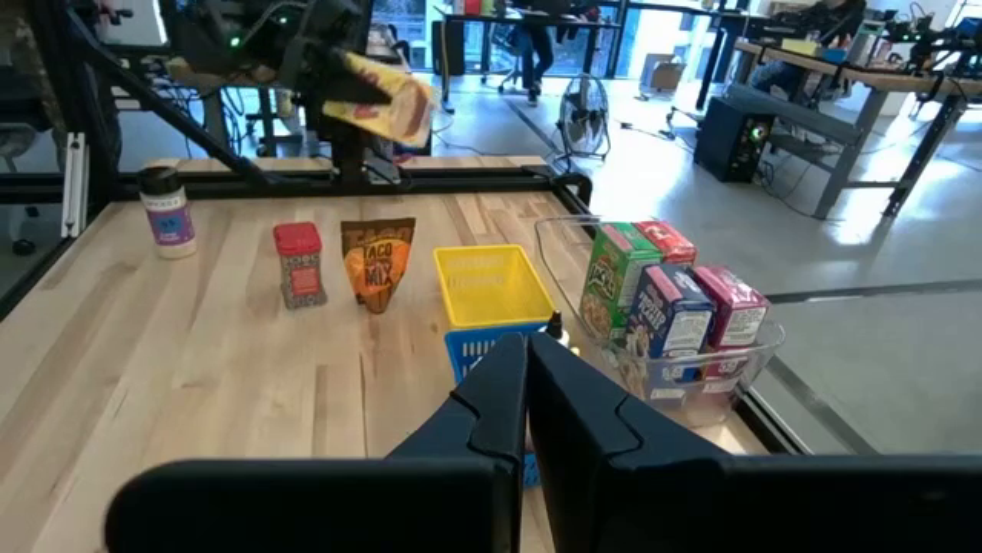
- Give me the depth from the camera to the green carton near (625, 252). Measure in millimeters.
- Roughly 497mm.
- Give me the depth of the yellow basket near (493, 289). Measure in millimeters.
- Roughly 632mm.
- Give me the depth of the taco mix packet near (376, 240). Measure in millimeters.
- Roughly 546mm.
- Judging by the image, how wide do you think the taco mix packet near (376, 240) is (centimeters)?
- Around 6.8cm, I'd say.
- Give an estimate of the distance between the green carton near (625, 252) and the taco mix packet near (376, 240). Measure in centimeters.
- I get 26.2cm.
